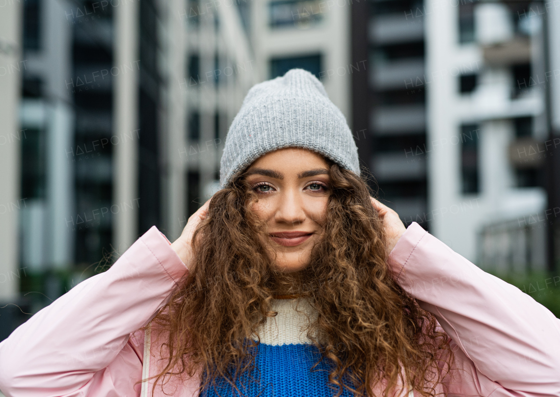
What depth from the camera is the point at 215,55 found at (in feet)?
64.8

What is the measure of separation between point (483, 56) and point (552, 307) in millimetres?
27499

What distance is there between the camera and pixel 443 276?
163cm

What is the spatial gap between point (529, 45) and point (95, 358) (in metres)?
33.0

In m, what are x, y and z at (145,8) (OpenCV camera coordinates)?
(-3.10, -4.37, 12.05)

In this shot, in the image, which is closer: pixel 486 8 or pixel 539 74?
pixel 539 74

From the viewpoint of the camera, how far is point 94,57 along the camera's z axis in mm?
9268

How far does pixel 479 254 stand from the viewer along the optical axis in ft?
82.3

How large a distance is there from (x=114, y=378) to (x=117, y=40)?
976cm

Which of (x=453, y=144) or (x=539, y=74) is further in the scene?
(x=453, y=144)

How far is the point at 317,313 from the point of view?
6.20 ft

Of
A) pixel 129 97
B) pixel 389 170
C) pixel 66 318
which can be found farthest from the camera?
pixel 389 170

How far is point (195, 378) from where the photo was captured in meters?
1.70

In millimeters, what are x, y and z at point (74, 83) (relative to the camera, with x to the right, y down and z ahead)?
(-3261, -1822, 8350)

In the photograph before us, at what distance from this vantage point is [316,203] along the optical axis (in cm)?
187

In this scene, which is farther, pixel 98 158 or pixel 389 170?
pixel 389 170

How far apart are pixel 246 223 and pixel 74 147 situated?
7.14m

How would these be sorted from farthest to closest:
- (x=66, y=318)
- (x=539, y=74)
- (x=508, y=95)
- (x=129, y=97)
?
(x=508, y=95) > (x=129, y=97) > (x=539, y=74) > (x=66, y=318)

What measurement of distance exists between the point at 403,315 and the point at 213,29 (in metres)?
18.5

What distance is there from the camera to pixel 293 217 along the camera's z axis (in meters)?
1.81

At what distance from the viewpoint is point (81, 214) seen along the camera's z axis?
8.49 metres

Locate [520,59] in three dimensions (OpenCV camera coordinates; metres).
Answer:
(14.33, -8.26, 30.86)

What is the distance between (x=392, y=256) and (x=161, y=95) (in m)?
12.7
